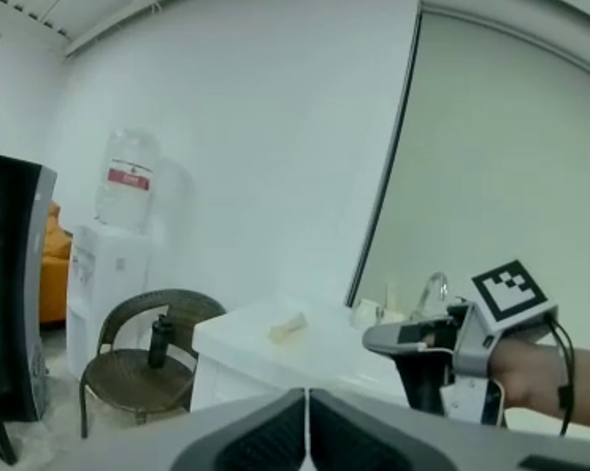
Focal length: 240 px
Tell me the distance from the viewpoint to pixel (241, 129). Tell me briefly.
Estimated at 1096 mm.
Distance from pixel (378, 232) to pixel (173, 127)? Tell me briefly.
~1224 mm
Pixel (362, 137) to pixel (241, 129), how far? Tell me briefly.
About 553 mm, straight-line.
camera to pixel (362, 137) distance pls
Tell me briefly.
909 mm from the camera.
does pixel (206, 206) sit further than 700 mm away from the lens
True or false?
true
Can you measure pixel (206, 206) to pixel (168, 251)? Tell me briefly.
309 mm
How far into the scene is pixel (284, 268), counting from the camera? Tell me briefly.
I'd estimate 932 mm.
